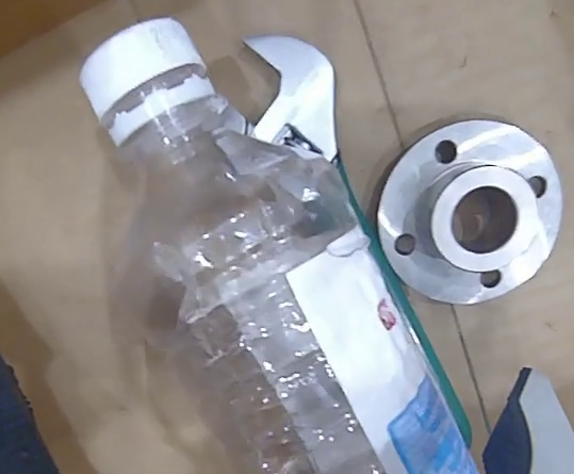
1. Not the pixel distance, the real one: how far is the point at (x=140, y=0) from the pipe flange at (x=468, y=210)? Use cm. Use a full sentence.
distance from the point at (x=140, y=0) to the pipe flange at (x=468, y=210) is roughly 12.2 centimetres
2. how far apart the point at (x=18, y=140) and the wrench at (x=297, y=85)
Use cm. Use a full sentence.
The distance of the point at (x=18, y=140) from the wrench at (x=297, y=85) is about 9.5 centimetres.
3. So how far is the point at (x=30, y=456) from the point at (x=47, y=392)? Use cm. Use a full sentence.
Measured in 3D, the distance from the point at (x=30, y=456) to the point at (x=47, y=392) is 9.7 centimetres.
